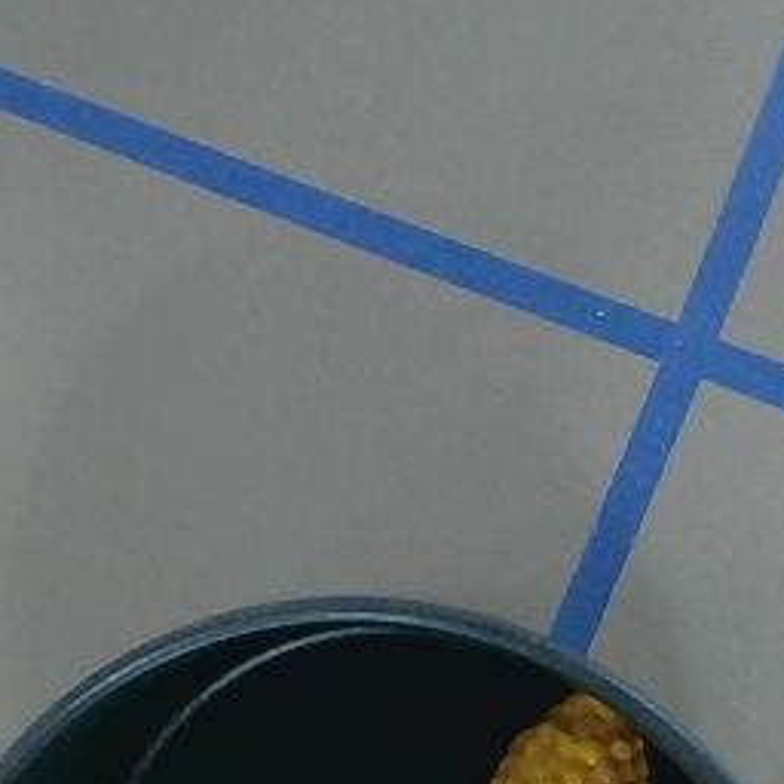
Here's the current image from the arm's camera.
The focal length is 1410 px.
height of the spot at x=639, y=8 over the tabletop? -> It's 0.00 m up.
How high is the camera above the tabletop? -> The camera is at 0.34 m.
